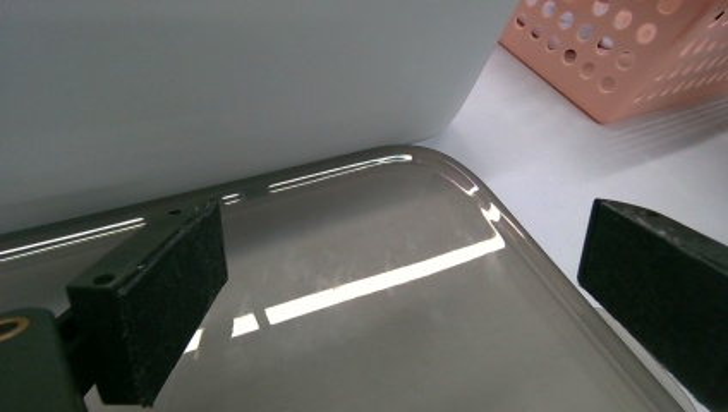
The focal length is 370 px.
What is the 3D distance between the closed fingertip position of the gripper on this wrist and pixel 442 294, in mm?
41

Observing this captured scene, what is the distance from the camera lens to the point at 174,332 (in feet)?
0.225

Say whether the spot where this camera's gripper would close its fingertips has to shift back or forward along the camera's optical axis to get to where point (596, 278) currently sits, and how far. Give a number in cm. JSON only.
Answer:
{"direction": "back", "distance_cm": 2.5}

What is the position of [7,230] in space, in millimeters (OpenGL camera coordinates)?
(-105, -7, -109)

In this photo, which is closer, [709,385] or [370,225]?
[709,385]

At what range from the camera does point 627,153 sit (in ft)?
0.717

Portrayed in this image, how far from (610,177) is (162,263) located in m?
0.218

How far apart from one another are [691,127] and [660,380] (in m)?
0.209

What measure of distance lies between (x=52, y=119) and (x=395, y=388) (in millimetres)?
116

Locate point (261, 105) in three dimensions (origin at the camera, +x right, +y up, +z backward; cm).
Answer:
(-3.2, 3.1, -11.7)

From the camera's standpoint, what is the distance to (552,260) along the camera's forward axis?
0.155 metres

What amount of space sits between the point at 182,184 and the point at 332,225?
5.4 centimetres

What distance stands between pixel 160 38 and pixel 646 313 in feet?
0.396

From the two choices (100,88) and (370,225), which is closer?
(100,88)

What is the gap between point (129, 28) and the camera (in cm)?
8.2

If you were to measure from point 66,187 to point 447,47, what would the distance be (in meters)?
0.132

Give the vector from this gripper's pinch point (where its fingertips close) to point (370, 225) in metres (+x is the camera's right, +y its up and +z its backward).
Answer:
(-0.008, -0.006, -0.033)

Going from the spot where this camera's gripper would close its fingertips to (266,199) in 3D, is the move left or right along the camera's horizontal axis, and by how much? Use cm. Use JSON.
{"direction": "left", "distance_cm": 4.6}

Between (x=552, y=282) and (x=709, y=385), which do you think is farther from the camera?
(x=552, y=282)

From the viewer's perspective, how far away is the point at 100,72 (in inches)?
3.40

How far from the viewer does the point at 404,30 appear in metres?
0.119

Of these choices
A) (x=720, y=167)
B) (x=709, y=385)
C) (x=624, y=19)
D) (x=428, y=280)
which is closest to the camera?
(x=709, y=385)

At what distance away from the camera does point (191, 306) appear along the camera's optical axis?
0.249 feet

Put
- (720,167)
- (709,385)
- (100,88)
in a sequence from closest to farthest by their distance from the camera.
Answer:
(709,385)
(100,88)
(720,167)

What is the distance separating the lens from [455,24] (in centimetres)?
12.9

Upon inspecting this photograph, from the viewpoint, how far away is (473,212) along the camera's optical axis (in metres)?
0.160

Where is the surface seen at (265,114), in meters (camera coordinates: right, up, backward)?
(-0.032, 0.030, -0.120)
